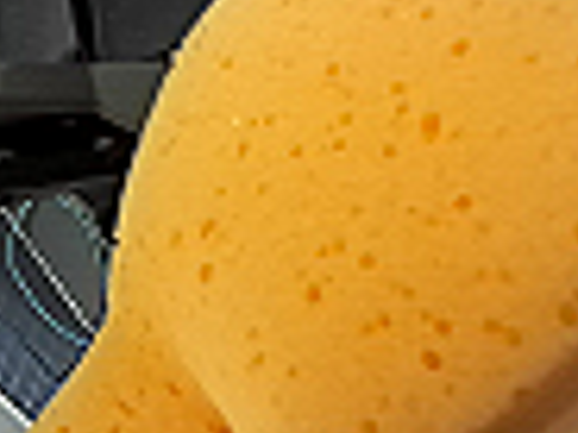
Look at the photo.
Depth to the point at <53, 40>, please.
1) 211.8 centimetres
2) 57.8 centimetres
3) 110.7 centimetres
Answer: 2
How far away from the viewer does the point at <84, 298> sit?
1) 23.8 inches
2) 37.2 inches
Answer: 1
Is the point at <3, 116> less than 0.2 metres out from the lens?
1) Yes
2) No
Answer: 2
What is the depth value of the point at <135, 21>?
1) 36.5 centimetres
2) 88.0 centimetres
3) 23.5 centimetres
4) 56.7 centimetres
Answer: 4
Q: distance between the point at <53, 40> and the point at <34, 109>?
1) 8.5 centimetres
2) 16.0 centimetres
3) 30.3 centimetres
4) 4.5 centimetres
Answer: 3
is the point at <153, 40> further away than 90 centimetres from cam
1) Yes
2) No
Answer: 2
